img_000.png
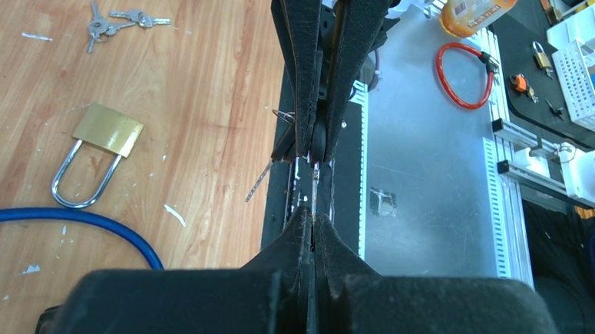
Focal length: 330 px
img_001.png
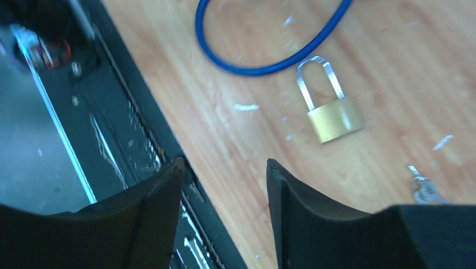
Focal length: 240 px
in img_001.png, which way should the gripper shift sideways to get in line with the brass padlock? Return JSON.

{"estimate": "right"}

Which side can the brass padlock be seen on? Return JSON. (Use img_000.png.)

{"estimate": "left"}

